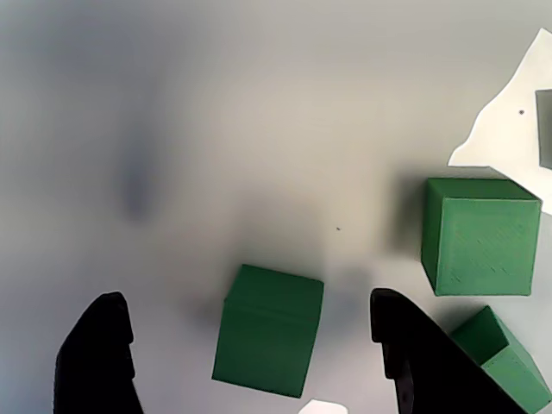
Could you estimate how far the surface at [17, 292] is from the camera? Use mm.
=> Around 120 mm.
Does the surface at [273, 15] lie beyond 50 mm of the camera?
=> Yes
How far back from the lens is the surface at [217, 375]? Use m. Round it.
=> Somewhere near 0.10 m.
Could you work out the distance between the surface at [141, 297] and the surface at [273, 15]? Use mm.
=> Best guess: 79 mm.
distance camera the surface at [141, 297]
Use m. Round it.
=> That's 0.12 m.
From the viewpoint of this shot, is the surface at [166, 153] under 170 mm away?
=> Yes
